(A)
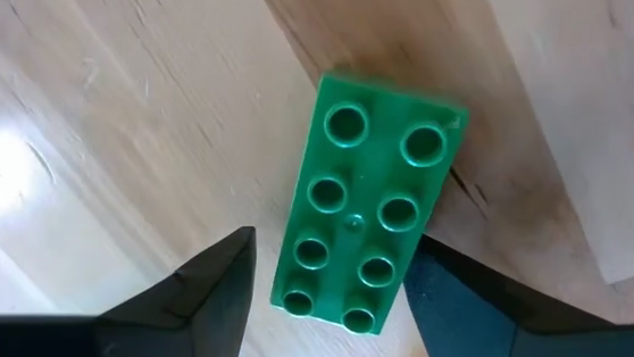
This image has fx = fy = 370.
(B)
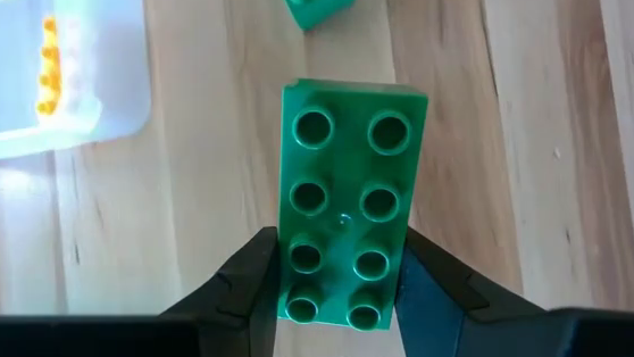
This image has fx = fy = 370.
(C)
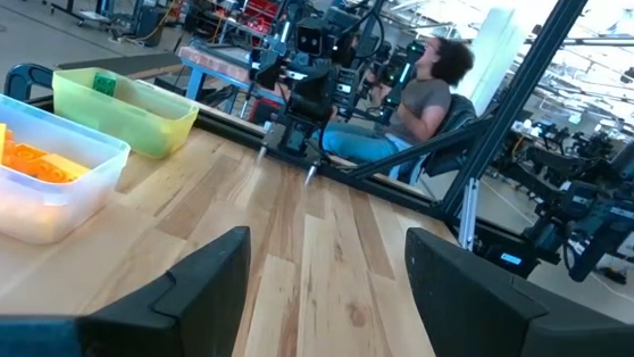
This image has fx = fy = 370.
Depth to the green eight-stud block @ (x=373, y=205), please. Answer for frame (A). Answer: Approx. 83 mm.
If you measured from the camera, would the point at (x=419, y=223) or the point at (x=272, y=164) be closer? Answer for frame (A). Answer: The point at (x=419, y=223).
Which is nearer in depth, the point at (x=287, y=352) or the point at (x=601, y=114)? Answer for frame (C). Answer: The point at (x=287, y=352).
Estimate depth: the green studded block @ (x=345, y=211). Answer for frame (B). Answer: Approx. 87 mm.
